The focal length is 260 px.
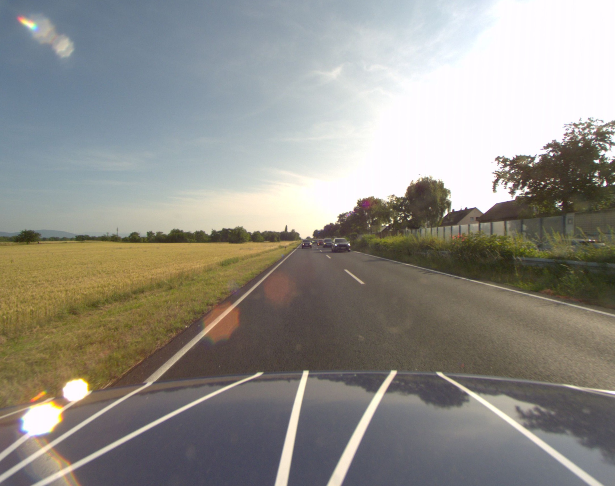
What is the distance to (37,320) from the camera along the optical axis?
697 centimetres

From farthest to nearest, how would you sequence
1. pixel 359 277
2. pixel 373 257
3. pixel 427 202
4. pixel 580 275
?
pixel 427 202 → pixel 373 257 → pixel 359 277 → pixel 580 275

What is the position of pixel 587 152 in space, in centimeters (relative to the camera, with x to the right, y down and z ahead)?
(2652, -852, 2462)

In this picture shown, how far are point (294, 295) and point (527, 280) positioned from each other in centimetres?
758

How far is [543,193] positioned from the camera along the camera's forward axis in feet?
87.5

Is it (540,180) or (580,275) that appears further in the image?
(540,180)

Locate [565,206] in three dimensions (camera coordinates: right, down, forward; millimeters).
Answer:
(25532, -3622, 25798)

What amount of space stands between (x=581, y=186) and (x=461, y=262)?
77.7 ft

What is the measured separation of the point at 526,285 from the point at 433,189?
4623 cm

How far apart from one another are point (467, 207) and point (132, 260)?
263ft

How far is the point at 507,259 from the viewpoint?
9.85m

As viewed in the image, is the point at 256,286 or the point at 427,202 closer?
the point at 256,286

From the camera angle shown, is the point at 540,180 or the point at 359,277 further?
the point at 540,180

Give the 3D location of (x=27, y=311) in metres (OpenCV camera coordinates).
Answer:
(-7.54, 1.86, 6.99)

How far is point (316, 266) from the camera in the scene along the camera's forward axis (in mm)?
15541

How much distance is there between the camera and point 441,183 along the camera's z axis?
51.8 metres

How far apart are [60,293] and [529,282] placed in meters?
15.7

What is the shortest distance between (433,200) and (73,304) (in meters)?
52.4

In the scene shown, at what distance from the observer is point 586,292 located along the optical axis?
673 cm

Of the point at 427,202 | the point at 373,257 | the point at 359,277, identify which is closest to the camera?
the point at 359,277

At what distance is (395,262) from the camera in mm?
16265

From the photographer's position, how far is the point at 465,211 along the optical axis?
7160cm

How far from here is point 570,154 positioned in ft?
83.3
